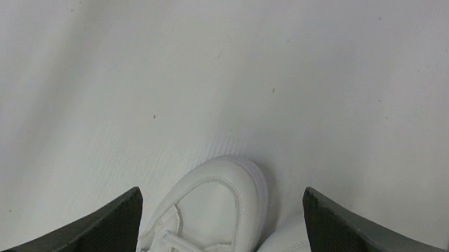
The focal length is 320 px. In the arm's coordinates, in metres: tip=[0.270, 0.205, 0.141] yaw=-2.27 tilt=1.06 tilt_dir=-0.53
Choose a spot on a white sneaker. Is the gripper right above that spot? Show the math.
White sneaker: at (198, 239)
Where the gripper would land: (259, 198)
Gap right in the image ≈ -0.041 m
Gap up in the image ≈ -0.029 m
Image right, in the arm's axes = (cos(yaw), sin(yaw)) = (cos(-2.27), sin(-2.27)) = (-0.644, -0.765)
Image up, in the arm's axes = (-sin(yaw), cos(yaw)) = (0.765, -0.644)
Move = gap right × image right + gap up × image up = -0.041 × (-0.644, -0.765) + (-0.029) × (0.765, -0.644) = (0.004, 0.050) m
Target = tip + move = (0.270, 0.205) + (0.004, 0.050) = (0.274, 0.255) m
Distance to move = √(0.004² + 0.050²) = 0.050 m
Lined up (within 0.02 m)? 0.050 ≥ 0.02, so no
